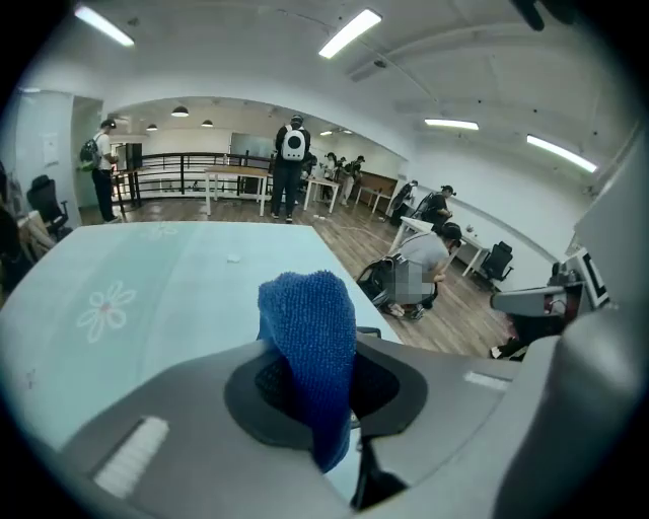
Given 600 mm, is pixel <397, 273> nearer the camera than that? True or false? False.
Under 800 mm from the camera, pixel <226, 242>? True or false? True.
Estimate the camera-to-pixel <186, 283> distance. Close to 269 mm.
